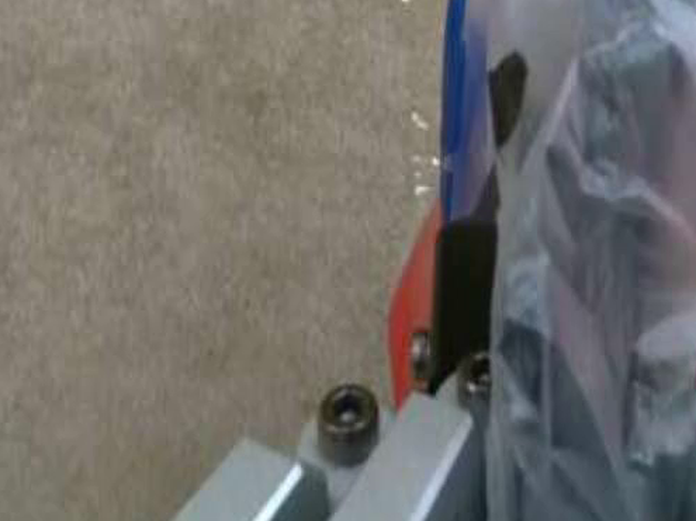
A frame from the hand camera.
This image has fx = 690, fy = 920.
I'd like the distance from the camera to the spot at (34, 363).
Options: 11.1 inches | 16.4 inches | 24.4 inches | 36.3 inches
16.4 inches
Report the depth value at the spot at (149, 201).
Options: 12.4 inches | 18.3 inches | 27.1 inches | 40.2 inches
18.3 inches
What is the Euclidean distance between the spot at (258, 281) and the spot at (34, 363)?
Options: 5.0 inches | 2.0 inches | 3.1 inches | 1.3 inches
5.0 inches
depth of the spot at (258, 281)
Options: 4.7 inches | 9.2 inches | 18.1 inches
18.1 inches
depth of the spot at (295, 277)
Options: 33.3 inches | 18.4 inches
18.4 inches
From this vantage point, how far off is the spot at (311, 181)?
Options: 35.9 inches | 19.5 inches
19.5 inches
